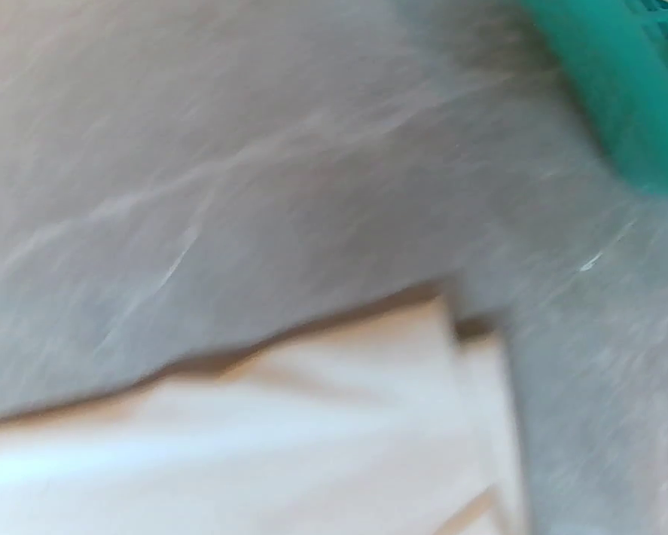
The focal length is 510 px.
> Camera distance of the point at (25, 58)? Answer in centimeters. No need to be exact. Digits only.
24
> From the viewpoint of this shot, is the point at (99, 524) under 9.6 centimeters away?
no
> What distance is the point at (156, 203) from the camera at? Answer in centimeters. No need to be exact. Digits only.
21
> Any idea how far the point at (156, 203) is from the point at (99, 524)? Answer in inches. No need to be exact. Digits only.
6
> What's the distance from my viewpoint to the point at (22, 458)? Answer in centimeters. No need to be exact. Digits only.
21
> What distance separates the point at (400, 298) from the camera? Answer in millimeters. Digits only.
179
